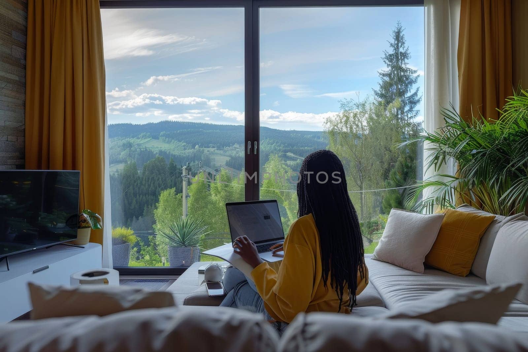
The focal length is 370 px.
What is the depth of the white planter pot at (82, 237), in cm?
317.2
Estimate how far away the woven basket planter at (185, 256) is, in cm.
365.6
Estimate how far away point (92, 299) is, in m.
0.701
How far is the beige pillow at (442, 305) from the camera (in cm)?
72.9
